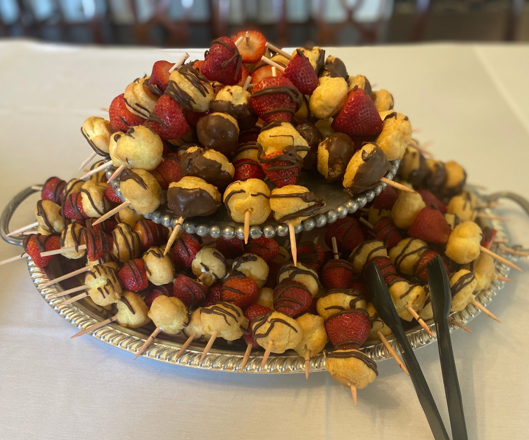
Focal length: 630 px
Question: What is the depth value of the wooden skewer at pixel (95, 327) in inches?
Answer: 19

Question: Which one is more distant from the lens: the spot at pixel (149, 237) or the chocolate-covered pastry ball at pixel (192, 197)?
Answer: spot at pixel (149, 237)

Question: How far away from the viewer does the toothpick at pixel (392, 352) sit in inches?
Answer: 18

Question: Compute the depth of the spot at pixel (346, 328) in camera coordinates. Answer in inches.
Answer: 18

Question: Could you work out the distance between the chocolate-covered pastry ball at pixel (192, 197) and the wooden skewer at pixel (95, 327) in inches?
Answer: 5

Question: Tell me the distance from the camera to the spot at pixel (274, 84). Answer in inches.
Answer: 19

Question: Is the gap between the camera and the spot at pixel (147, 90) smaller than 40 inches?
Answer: Yes.

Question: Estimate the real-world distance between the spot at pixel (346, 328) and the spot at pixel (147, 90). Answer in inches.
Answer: 9

